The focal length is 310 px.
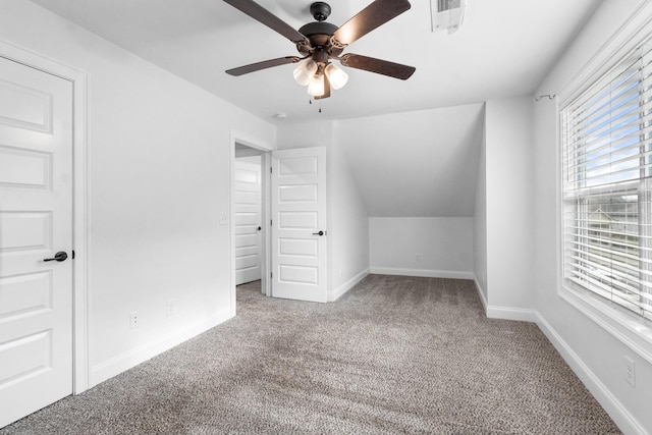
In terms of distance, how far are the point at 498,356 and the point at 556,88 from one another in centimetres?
228

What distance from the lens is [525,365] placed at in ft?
7.87

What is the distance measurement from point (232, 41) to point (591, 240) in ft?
9.65

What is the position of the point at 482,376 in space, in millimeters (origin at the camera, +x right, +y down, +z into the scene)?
(1124, 1142, 2248)

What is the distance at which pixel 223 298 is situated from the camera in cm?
341

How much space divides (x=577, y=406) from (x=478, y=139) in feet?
10.1

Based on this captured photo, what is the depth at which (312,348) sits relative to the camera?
8.93ft

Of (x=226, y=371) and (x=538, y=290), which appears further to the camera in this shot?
(x=538, y=290)

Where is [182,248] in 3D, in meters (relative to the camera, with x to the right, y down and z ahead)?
(-1.33, 0.28, 2.90)

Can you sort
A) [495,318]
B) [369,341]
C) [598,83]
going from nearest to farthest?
[598,83] < [369,341] < [495,318]

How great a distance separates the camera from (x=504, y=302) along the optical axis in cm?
345

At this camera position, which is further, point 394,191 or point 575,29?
point 394,191

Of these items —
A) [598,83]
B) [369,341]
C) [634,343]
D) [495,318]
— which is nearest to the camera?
[634,343]

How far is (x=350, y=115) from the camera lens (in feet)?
13.2

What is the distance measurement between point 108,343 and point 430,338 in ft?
8.73

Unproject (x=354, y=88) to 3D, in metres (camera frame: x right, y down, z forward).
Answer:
(0.28, -1.29, 3.12)

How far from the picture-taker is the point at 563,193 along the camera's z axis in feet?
8.39

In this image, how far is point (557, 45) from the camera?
2.33 metres

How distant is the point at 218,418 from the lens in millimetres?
1812

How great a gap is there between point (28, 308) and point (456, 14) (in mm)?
3024

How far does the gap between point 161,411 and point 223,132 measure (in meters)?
2.59

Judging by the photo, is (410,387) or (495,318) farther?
(495,318)

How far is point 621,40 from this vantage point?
1.71 metres
